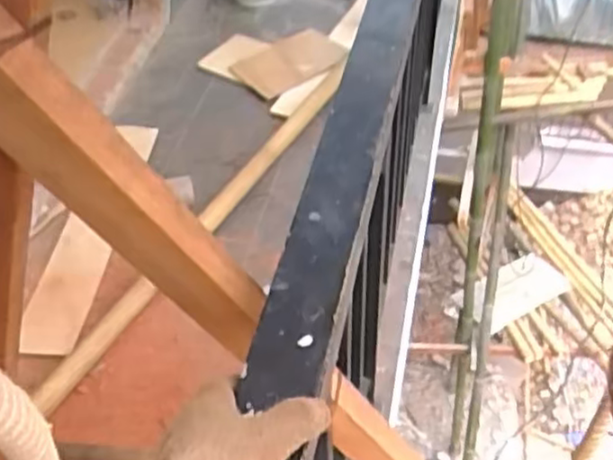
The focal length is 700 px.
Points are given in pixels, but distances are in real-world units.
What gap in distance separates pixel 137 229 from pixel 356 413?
0.365m

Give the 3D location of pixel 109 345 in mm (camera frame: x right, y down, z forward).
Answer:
(-463, 271, 1632)

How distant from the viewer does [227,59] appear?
2.561 metres

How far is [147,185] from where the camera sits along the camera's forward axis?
532 millimetres

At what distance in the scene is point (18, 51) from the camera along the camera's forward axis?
438mm

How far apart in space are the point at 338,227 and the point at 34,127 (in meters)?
0.256

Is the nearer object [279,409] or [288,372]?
[279,409]

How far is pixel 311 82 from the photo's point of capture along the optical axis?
246.4cm

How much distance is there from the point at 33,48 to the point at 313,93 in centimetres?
197.3

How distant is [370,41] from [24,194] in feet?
1.397

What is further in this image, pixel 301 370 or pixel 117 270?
pixel 117 270

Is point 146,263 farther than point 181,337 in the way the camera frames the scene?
No

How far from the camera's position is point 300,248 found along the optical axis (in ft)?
1.918

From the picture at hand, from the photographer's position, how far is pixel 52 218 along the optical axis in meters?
1.949

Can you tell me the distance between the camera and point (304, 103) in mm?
2350

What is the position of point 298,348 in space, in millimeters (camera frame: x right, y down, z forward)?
(-6, 88, 512)

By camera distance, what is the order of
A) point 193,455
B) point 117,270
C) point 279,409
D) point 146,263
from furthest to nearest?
point 117,270
point 146,263
point 279,409
point 193,455

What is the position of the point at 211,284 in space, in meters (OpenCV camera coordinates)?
(-0.080, 0.046, 0.585)

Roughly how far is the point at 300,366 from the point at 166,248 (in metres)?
0.145

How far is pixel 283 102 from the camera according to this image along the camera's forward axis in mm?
2458

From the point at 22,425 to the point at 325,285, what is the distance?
1.244ft

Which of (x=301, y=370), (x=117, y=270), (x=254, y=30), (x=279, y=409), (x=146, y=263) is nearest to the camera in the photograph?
(x=279, y=409)

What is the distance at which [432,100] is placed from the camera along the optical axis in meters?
2.205
